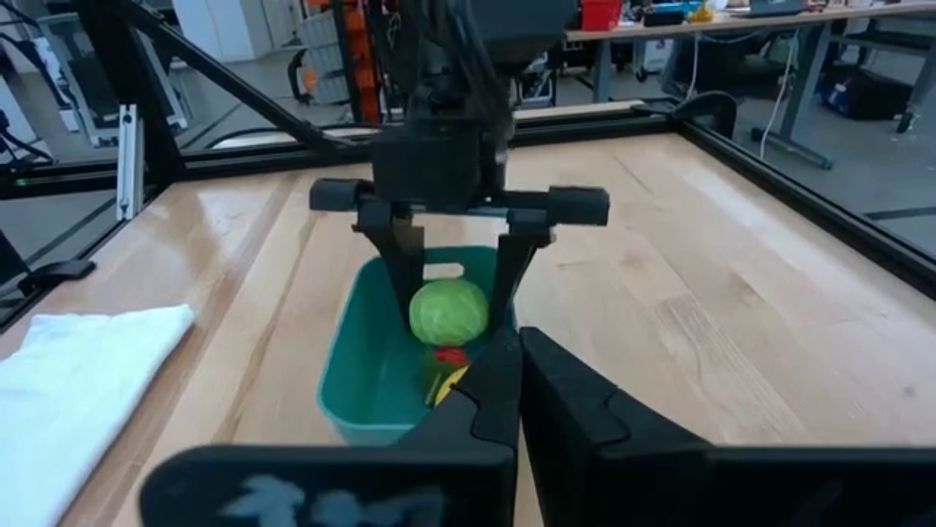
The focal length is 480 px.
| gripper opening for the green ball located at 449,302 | 48 mm. |
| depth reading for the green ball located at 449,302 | 289 mm. |
